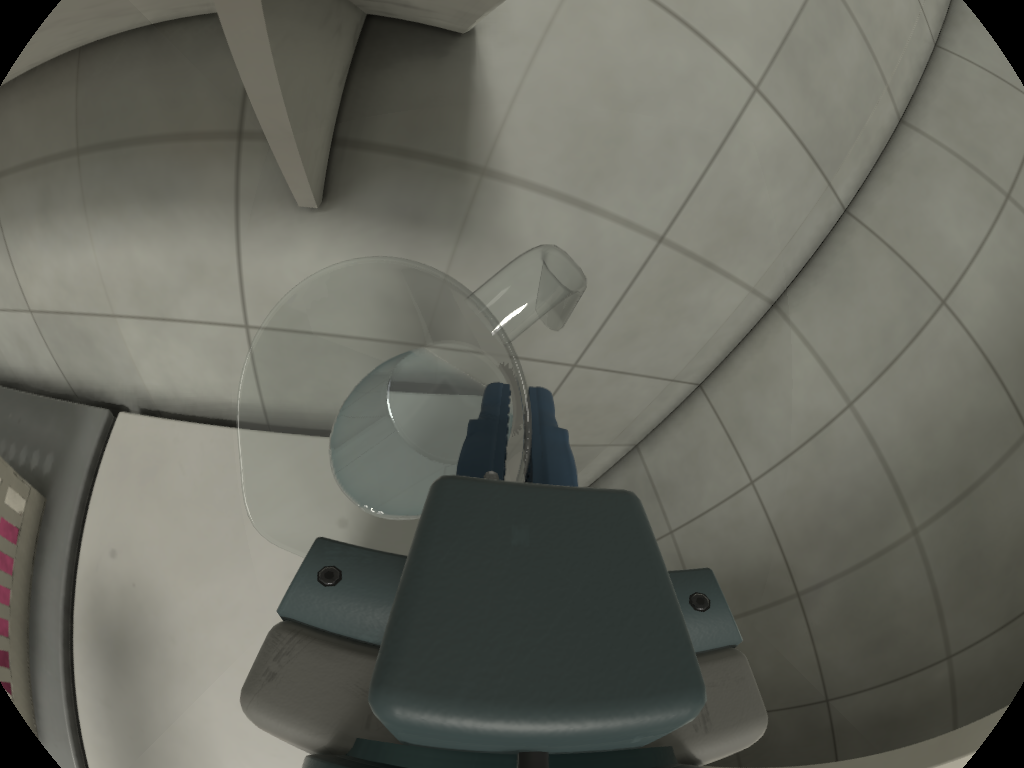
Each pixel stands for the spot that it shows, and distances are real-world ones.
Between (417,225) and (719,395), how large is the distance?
533mm

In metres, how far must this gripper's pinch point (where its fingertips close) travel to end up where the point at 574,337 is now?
0.274

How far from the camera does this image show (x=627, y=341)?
450 millimetres

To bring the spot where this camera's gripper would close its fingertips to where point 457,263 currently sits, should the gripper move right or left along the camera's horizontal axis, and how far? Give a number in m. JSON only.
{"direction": "left", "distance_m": 0.053}

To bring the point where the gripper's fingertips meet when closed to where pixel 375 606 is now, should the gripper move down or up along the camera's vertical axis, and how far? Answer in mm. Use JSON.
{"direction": "down", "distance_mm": 28}

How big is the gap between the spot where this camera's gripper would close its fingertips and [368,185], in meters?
0.213

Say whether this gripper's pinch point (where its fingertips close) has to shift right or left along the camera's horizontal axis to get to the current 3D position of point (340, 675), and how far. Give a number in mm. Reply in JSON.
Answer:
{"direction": "left", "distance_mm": 26}

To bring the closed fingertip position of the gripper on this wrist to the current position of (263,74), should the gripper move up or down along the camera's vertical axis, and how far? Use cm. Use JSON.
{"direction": "up", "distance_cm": 11.9}

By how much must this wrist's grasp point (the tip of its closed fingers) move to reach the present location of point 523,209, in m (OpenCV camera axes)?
(0.007, -0.159, 0.116)

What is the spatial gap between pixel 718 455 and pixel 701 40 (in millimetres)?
578

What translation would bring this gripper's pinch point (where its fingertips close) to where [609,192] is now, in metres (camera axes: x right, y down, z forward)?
(0.085, -0.181, 0.114)

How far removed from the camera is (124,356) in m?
0.262

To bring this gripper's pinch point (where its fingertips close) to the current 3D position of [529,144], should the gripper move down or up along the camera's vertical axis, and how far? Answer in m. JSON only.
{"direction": "up", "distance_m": 0.197}

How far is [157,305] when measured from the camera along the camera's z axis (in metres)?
0.240

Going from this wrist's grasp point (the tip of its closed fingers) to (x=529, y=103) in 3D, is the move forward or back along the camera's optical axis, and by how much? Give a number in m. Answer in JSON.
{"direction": "forward", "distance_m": 0.042}

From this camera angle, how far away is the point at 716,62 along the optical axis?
0.595 ft

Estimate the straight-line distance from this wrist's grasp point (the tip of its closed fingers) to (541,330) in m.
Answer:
0.248

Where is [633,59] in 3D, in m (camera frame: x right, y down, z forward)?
(0.095, -0.253, 0.185)

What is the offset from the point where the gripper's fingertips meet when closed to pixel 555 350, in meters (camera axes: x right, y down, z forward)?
(0.051, -0.049, 0.267)

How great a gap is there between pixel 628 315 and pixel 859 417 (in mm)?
356
